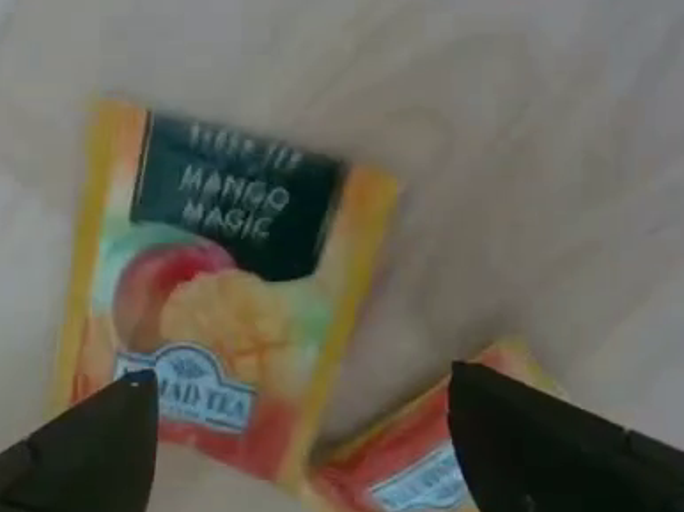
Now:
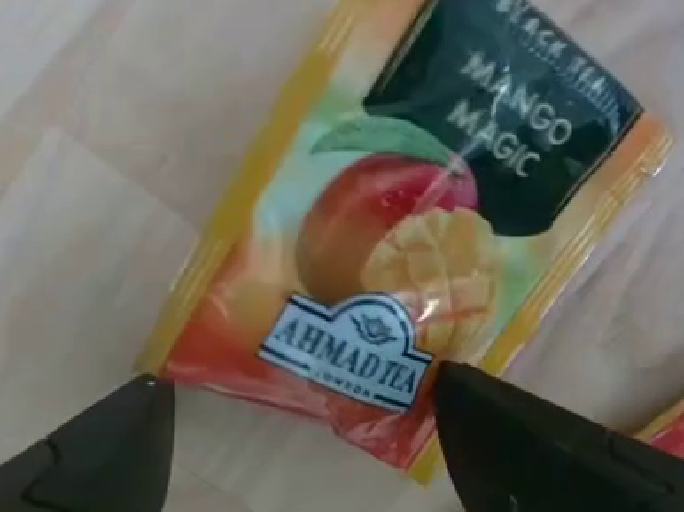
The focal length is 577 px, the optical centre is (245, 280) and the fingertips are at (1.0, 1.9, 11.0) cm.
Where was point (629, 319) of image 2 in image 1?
[426, 303]
